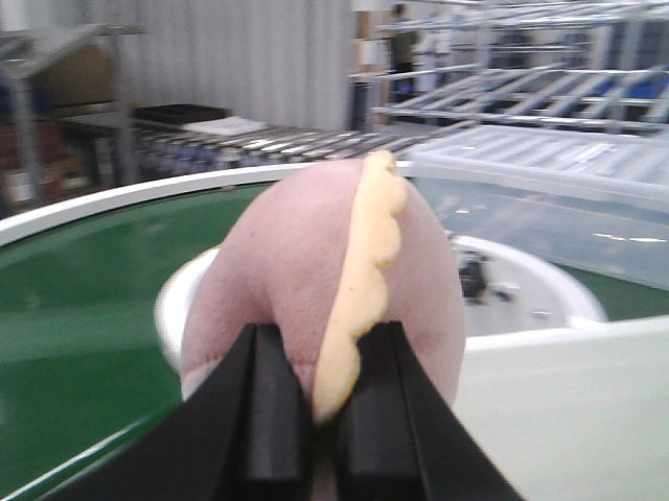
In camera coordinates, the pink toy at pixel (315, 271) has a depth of 11.4cm.
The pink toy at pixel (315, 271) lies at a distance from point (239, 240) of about 3.0cm.
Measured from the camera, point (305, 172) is 14.0cm away.
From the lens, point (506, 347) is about 33.3cm away.
